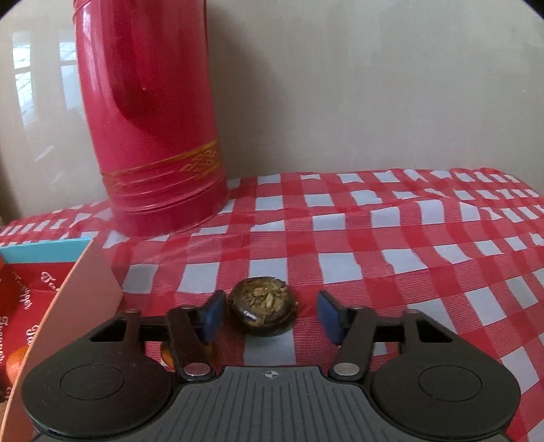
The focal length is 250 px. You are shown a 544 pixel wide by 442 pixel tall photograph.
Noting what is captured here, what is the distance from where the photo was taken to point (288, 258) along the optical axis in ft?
0.675

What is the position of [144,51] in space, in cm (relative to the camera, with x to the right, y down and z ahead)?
(-10.5, -15.0, 14.8)

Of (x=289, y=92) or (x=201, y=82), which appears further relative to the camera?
(x=289, y=92)

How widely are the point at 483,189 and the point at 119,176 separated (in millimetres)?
491

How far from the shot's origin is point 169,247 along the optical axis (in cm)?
22.5

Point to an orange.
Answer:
(15, 369)

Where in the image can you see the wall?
(374,85)

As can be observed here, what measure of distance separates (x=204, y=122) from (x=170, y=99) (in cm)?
5.0

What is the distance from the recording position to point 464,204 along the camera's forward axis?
0.223 metres

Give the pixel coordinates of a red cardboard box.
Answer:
[24, 306]

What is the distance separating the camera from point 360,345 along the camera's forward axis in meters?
0.072

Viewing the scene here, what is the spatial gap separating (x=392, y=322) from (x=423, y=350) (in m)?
0.025

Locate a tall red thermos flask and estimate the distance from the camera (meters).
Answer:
(150,112), 0.183 meters

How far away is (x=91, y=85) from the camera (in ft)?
0.525

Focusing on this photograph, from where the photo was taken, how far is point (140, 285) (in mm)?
189

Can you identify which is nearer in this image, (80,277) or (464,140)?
(80,277)

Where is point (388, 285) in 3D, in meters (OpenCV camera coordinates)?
(0.086, 0.038, 0.172)

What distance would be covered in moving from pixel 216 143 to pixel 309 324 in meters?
0.213

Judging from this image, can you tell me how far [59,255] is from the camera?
0.155m

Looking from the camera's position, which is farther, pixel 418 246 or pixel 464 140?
pixel 464 140

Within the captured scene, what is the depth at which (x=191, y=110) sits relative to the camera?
0.213 metres
